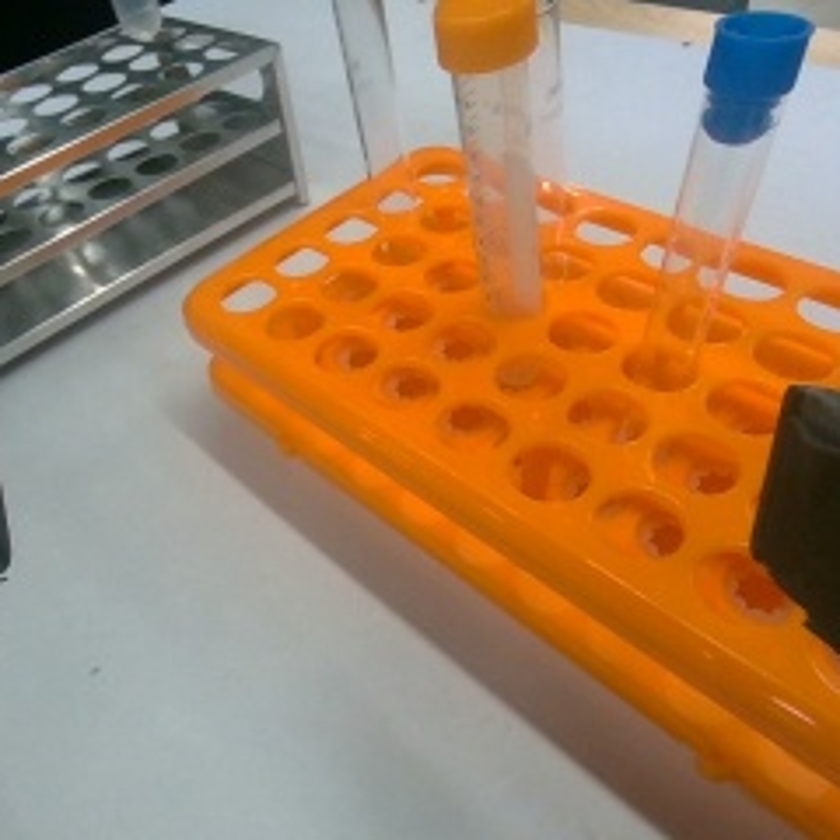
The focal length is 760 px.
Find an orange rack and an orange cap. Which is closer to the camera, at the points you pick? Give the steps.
Orange rack: pixel (568, 481), depth ≈ 17.6 cm
Orange cap: pixel (491, 43), depth ≈ 15.2 cm
Depths: 15.2 < 17.6
Closer: orange cap
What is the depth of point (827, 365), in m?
0.182
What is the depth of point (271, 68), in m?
0.319
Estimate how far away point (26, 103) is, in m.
0.312
